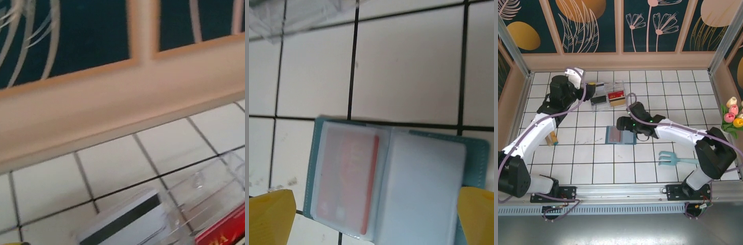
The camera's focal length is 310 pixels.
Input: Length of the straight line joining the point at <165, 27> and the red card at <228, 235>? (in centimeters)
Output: The red card at <228, 235> lies at a distance from the point at <165, 27> of about 30.3 cm.
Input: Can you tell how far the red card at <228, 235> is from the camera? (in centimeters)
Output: From the viewpoint of this photo, the red card at <228, 235> is 30.9 cm away.
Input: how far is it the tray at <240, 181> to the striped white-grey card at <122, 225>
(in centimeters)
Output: The real-world distance between the tray at <240, 181> and the striped white-grey card at <122, 225> is approximately 22.4 cm.
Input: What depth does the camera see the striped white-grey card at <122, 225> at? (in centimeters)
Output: Measured from the camera, the striped white-grey card at <122, 225> is 27.7 cm away.
